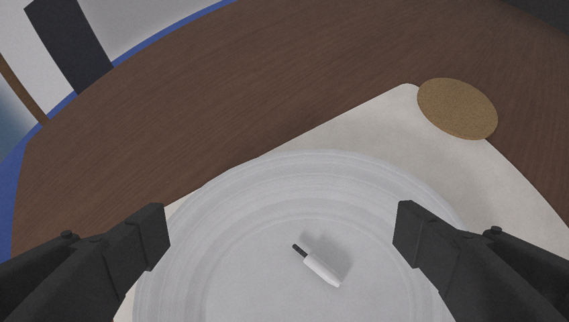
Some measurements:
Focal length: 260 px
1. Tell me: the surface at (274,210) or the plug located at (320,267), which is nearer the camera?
The plug located at (320,267), I think.
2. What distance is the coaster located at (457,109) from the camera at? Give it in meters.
It's about 0.233 m away.
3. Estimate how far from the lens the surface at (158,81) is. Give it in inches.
That's 15.5 in.
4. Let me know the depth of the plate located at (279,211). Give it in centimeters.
It's roughly 19.7 cm from the lens.
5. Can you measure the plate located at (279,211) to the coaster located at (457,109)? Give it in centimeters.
About 21.9 cm apart.
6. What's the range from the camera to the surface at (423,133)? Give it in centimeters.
It's about 22.7 cm away.
